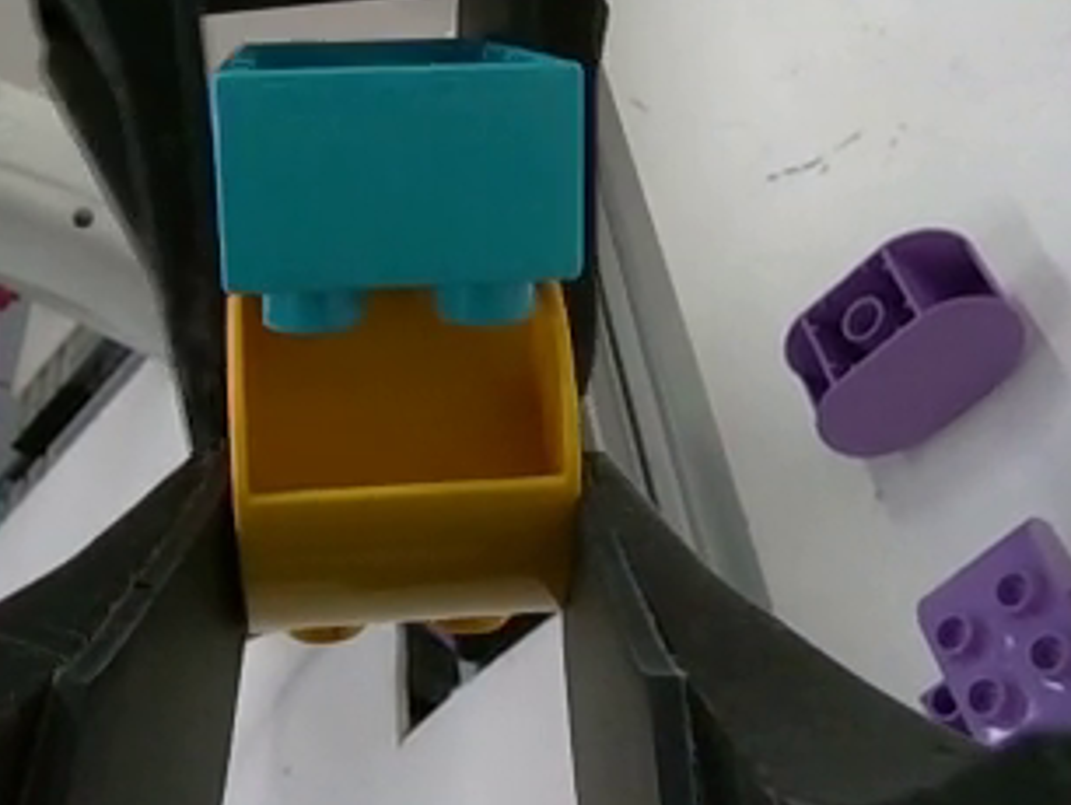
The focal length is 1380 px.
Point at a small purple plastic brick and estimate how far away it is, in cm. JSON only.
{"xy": [894, 355], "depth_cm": 36.5}
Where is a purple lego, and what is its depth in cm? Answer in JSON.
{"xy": [1041, 645], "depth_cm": 27.3}
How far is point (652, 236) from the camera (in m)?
0.549
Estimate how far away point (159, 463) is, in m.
0.845
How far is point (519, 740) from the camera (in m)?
0.468
